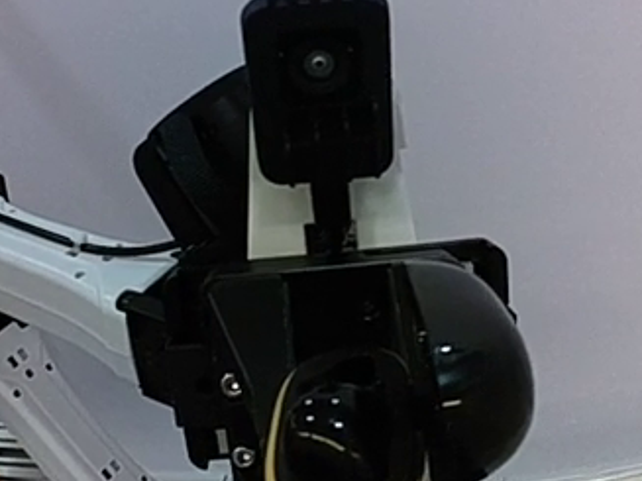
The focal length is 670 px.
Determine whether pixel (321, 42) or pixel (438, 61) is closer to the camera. pixel (321, 42)
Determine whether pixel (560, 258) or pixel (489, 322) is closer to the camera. pixel (489, 322)
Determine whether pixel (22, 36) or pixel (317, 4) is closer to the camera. pixel (317, 4)
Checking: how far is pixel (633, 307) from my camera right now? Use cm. approx. 57.8 cm
